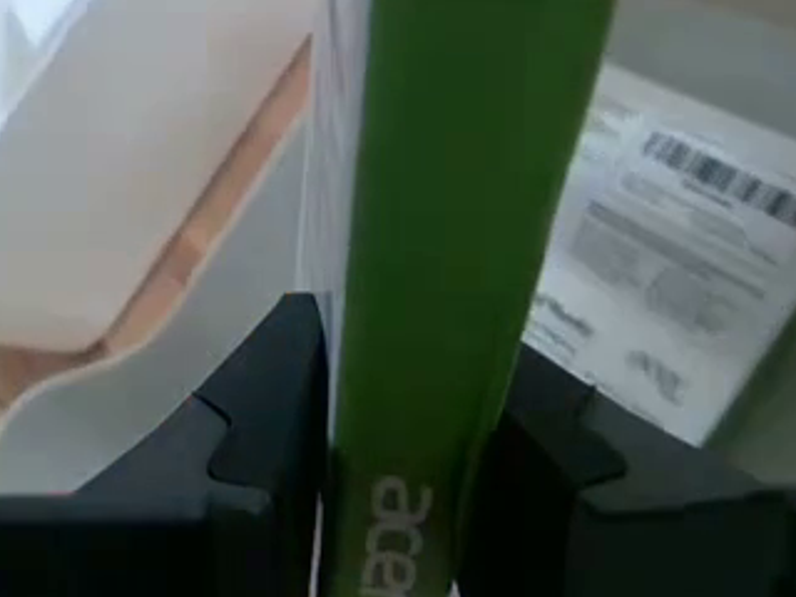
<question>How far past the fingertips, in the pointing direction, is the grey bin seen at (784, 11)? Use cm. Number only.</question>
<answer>8.4</answer>
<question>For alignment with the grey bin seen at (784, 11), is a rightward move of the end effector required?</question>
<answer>Yes.</answer>
